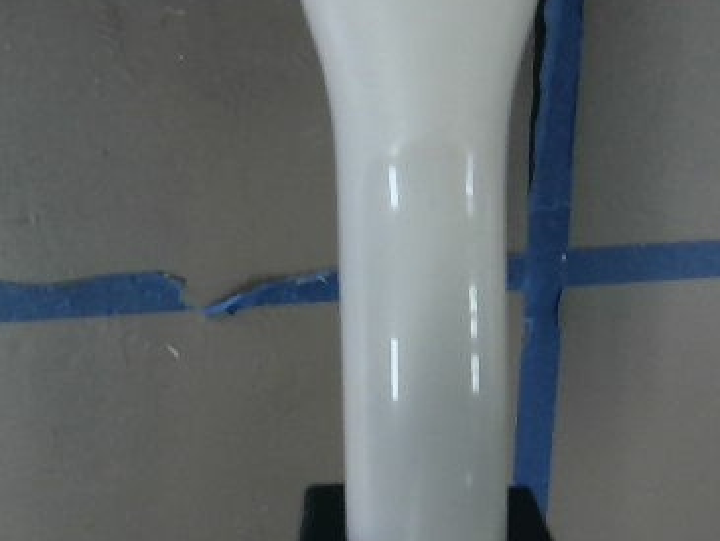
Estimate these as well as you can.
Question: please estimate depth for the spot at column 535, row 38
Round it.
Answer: 19 cm

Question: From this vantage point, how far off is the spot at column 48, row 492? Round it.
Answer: 22 cm

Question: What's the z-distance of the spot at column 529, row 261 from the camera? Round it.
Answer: 21 cm

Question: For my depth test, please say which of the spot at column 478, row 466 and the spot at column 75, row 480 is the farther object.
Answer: The spot at column 75, row 480

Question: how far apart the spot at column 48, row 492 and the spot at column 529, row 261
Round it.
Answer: 13 cm

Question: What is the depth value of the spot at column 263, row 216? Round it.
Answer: 20 cm

